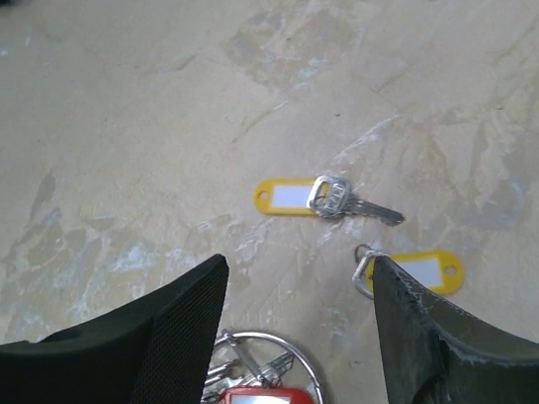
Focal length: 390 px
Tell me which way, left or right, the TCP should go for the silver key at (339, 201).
Right, that's it.
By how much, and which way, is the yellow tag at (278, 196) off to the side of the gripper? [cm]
Around 1.7cm to the left.
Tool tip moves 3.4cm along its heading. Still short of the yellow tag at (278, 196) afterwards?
yep
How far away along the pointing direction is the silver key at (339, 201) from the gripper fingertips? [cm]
Roughly 6.4cm ahead of the tips.
